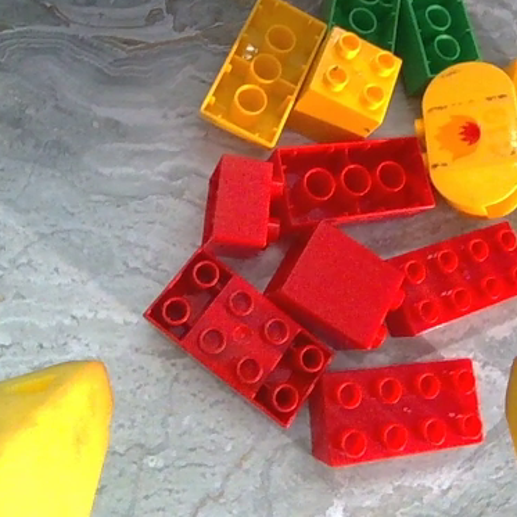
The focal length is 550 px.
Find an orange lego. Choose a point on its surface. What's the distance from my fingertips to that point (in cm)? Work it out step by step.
Where the fingertips would meet: pixel (306, 389), depth ≈ 9.3 cm
Orange lego: pixel (343, 101), depth ≈ 20.8 cm
Forward = object depth - fingertip depth = 20.8 - 9.3 = 11.5 cm
Right of the fingertips ≈ 1.5 cm
Down from the fingertips ≈ -6.7 cm
Total distance = sqrt(forward^2 + right^2 + down^2) = sqrt(11.5^2 + 1.5^2 + (-6.7)^2) = 13.4 cm
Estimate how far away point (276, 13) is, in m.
0.231
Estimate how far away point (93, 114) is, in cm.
21.8
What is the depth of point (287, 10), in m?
0.231
